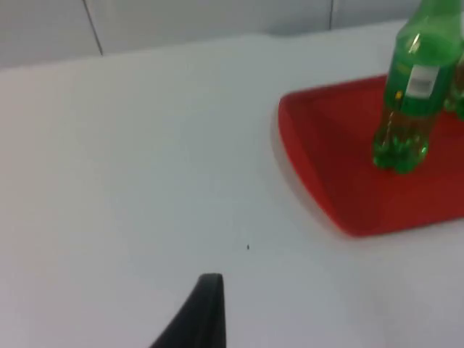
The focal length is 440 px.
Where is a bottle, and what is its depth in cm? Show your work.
Position in the image: (428, 47)
Opposite edges: (388, 77), (447, 90)
Span in the image = √((447 - 388)² + (90 - 77)²) = 60 px
Physical span ≈ 5.7 cm
Distance from the camera = focal length × physical span / span in the image = 440 × 5.7 / 60 = 41.8 cm
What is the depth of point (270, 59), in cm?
71.6
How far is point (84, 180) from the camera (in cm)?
55.5
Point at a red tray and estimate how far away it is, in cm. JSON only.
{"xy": [328, 123], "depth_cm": 60.1}
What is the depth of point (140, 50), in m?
0.755
